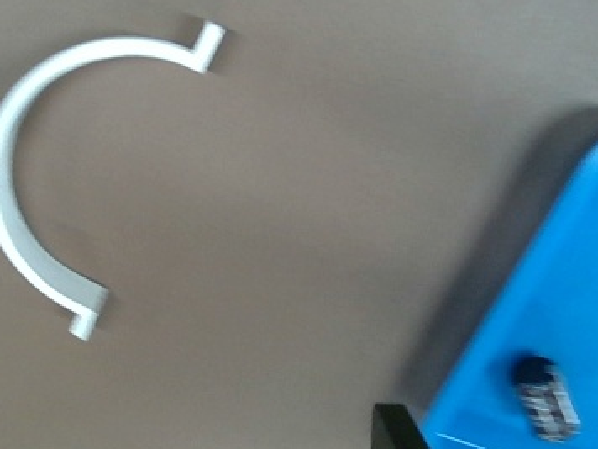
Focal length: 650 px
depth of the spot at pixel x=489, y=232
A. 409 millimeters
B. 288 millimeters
A
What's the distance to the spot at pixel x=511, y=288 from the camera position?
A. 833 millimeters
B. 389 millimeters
B
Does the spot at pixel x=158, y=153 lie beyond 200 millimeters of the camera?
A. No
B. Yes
B
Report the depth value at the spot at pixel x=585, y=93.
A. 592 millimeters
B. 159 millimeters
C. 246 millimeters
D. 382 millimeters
D
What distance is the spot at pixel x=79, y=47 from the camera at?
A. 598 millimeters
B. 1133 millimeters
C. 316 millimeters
C
